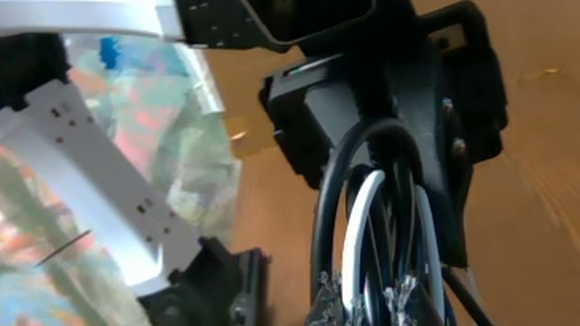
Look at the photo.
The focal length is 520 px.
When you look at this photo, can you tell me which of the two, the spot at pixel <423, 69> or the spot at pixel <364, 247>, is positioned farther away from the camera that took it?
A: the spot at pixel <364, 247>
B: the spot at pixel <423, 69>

B

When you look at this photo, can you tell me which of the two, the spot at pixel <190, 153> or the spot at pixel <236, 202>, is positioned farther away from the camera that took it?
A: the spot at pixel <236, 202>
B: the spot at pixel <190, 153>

B

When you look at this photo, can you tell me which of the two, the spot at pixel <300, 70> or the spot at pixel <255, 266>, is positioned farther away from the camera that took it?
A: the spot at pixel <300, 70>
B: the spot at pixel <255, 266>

B

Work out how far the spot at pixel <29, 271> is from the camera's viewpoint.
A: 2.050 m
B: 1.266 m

B

